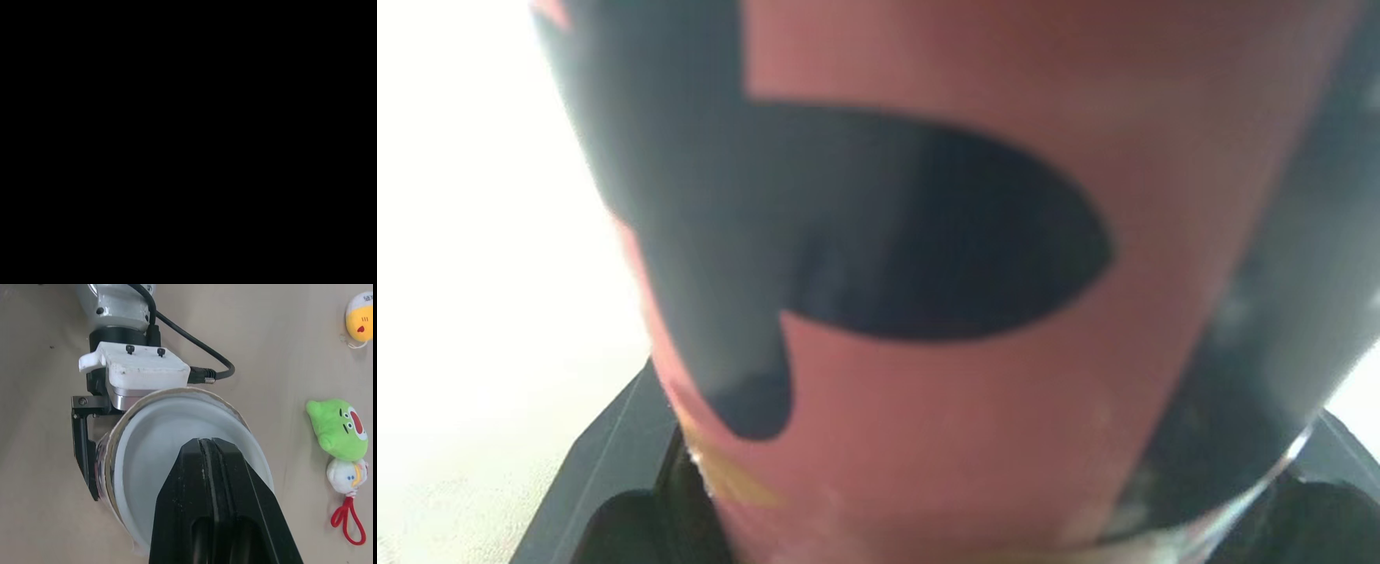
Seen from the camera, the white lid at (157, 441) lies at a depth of 10 centimetres.
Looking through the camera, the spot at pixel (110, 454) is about 9 centimetres away.
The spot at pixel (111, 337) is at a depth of 18 centimetres.
